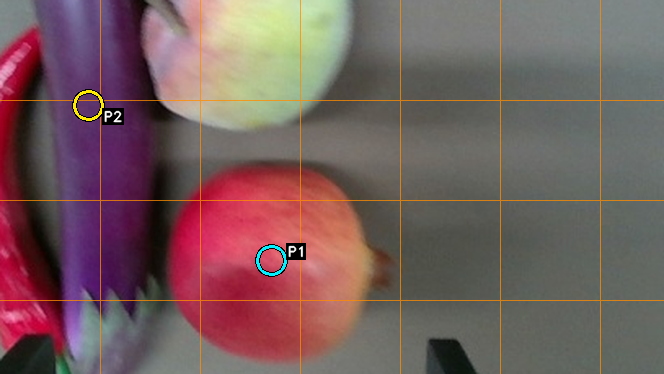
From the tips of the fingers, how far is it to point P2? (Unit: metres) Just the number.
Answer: 0.117
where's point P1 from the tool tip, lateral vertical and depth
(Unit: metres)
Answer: right: 0.006 / up: 0.006 / forward: 0.057
